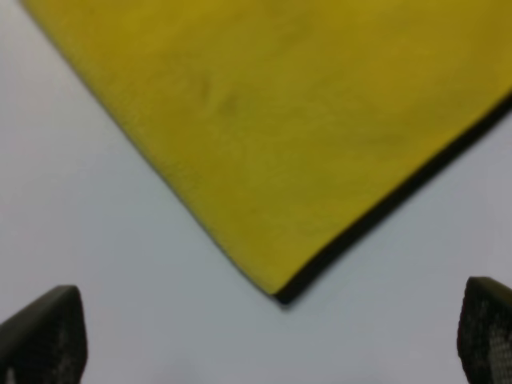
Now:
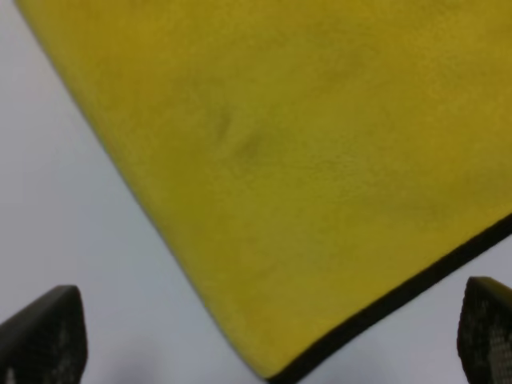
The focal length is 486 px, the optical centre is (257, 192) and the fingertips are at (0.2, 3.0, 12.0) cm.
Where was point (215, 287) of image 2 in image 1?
[220, 222]
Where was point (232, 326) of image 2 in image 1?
[238, 253]
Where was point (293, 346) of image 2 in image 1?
[291, 264]
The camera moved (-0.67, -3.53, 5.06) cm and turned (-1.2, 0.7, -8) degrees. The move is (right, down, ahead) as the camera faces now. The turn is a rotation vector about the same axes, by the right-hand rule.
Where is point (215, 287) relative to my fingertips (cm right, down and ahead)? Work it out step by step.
In image 1: (220, 222)
Lens distortion: small
Corrected for the turn = (220, 222) rotated by (1.2, -0.7, 8) degrees = (211, 206)
Parallax in y = 206 - 287 = -81 px
Pixels from centre = 206 - 192 = 14 px
Depth = (focal length * move down - pixels from centre * move ahead) / parallax = (486 * (-3.53) - 14 * 5.06) / (-81) = (-1715.58 - 70.84) / (-81) = -1786.42 / (-81) = 22.1 cm
Right of the camera = (x - centre x) * depth / focal length = (215 - 257) * 22.1 / 486 = -1.9 cm
Down from the camera = (y - centre y) * depth / focal length = (287 - 192) * 22.1 / 486 = 4.3 cm
Offset = (right, down, depth) - fingertips = (-1.9, 4.3, 22.1) - (0.2, 3.0, 12.0) = (-2.1, 1.3, 10.1) cm
Would closing now pinch that exact spot? no
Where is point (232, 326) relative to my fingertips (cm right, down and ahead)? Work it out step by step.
In image 1: (238, 253)
Lens distortion: small
Corrected for the turn = (238, 253) rotated by (1.2, -0.7, 8) degrees = (225, 239)
Parallax in y = 239 - 326 = -87 px
Pixels from centre = 239 - 192 = 47 px
Depth = (focal length * move down - pixels from centre * move ahead) / parallax = (486 * (-3.53) - 47 * 5.06) / (-87) = (-1715.58 - 237.82) / (-87) = -1953.4 / (-87) = 22.5 cm
Right of the camera = (x - centre x) * depth / focal length = (232 - 257) * 22.5 / 486 = -1.2 cm
Down from the camera = (y - centre y) * depth / focal length = (326 - 192) * 22.5 / 486 = 6.2 cm
Offset = (right, down, depth) - fingertips = (-1.2, 6.2, 22.5) - (0.2, 3.0, 12.0) = (-1.4, 3.2, 10.5) cm
Would closing now pinch that exact spot? no
